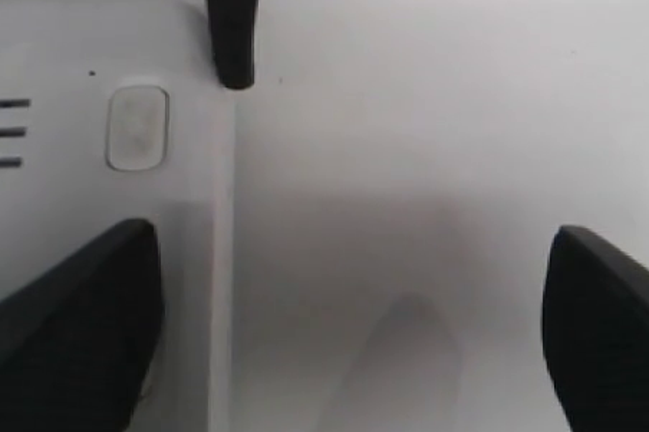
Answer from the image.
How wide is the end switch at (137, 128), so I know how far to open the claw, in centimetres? 1 centimetre
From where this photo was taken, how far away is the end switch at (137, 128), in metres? 0.13 metres
